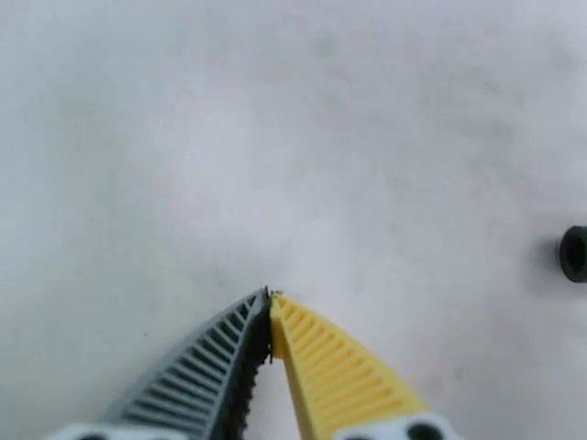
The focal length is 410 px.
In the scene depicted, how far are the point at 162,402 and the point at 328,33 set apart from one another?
142 millimetres

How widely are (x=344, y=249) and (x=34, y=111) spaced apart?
0.445 feet

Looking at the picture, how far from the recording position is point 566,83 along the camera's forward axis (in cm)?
15.0

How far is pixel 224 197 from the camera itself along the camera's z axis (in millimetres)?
153

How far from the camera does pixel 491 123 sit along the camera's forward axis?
0.15 metres

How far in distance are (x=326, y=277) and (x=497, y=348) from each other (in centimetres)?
6.0

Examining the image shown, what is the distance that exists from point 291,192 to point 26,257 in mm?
102

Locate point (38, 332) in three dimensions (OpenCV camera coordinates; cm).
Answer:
(-9.2, 4.0, 14.9)

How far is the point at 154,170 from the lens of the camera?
158 mm

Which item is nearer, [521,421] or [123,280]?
[521,421]

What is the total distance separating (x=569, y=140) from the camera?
146 millimetres

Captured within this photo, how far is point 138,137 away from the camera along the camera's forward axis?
16.1cm

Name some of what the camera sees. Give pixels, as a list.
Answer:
- sleeve [575,254]

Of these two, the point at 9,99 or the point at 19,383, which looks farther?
the point at 9,99

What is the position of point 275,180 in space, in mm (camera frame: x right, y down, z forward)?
(-7, -15, 153)

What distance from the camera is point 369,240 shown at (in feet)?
0.48

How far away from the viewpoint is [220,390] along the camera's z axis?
0.280ft

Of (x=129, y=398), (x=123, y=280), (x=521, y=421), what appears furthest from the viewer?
(x=123, y=280)
